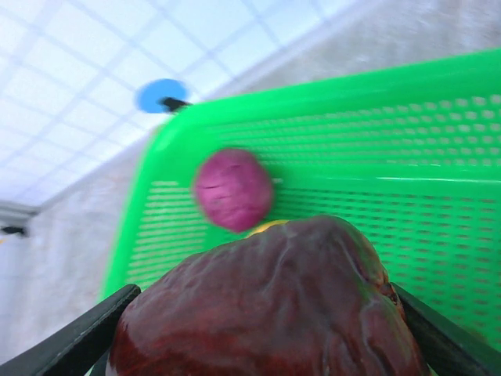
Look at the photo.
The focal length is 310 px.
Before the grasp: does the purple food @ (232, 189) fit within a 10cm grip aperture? Yes
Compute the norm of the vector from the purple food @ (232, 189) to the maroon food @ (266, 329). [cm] 20.1cm
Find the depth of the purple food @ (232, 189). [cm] Roughly 26.1cm.
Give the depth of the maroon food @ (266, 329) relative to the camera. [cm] I'd estimate 6.3cm.
